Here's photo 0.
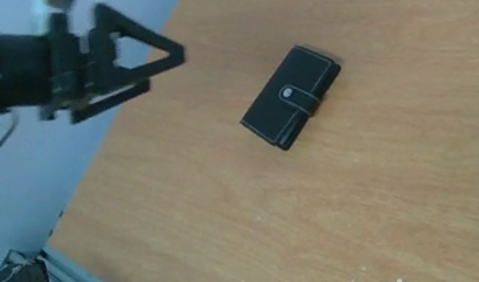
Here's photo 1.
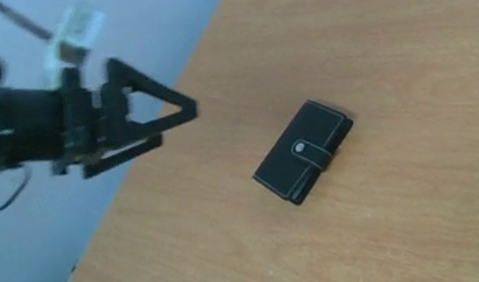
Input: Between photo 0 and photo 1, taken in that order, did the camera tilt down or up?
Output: up
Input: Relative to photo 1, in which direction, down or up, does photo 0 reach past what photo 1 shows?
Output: down
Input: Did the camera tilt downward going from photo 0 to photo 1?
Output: no
